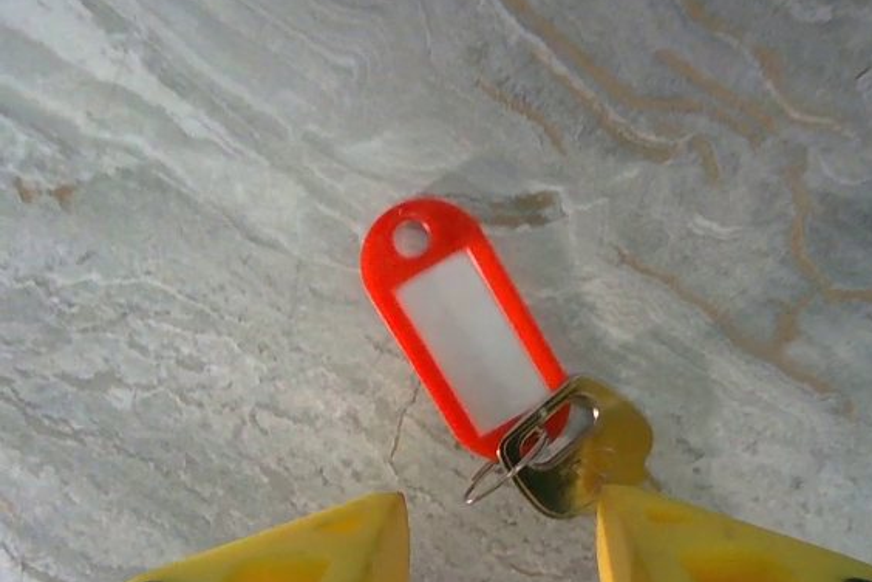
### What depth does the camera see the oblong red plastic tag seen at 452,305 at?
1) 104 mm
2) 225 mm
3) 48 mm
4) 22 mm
1

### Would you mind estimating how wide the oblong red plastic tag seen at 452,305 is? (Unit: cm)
2.2 cm.

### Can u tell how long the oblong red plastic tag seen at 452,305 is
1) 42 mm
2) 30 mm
1

